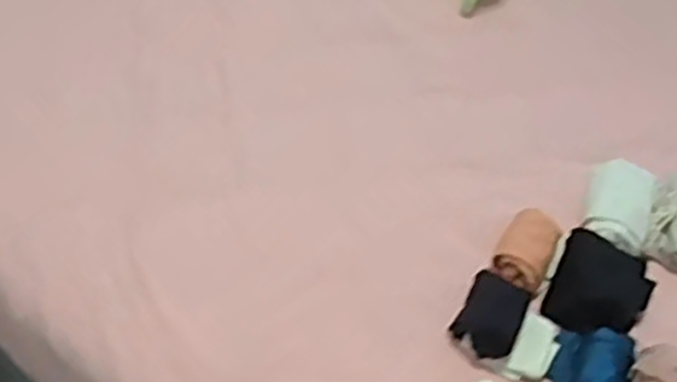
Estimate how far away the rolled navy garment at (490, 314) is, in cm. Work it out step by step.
Edge pixels: (515, 285), (476, 359)
Real span ≈ 7.6 cm
Span in pixels = √((515 - 476)² + (359 - 285)²) = 84 px
Focal length ≈ 820 px
Distance = focal length · real span / span in pixels = 820 · 7.6 / 84 = 74.2 cm
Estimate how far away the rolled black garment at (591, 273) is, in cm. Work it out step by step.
Edge pixels: (605, 238), (568, 331)
Real span ≈ 9.2 cm
Span in pixels = √((605 - 568)² + (331 - 238)²) = 100 px
Distance = focal length · real span / span in pixels = 820 · 9.2 / 100 = 75.4 cm
